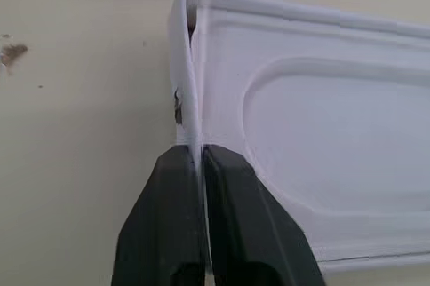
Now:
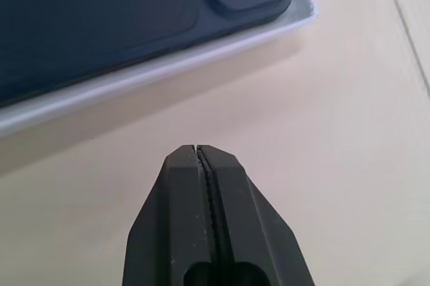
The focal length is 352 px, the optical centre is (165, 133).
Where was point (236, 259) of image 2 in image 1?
on the gripper
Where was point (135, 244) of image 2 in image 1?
on the gripper
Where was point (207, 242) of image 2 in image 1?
on the gripper
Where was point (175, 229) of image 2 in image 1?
on the gripper
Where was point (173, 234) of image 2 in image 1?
on the gripper
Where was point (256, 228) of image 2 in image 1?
on the gripper
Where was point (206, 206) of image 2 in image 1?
on the gripper
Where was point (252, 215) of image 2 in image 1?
on the gripper
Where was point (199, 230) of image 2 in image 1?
on the gripper
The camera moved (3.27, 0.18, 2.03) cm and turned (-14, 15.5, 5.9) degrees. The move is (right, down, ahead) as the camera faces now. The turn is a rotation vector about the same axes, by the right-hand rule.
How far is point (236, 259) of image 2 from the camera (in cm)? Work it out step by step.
Match in image 1: it moves with the camera, so can't triangulate
Estimated depth ≈ 5.8 cm
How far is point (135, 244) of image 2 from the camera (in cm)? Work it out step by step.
Match in image 1: it moves with the camera, so can't triangulate
Estimated depth ≈ 6.5 cm
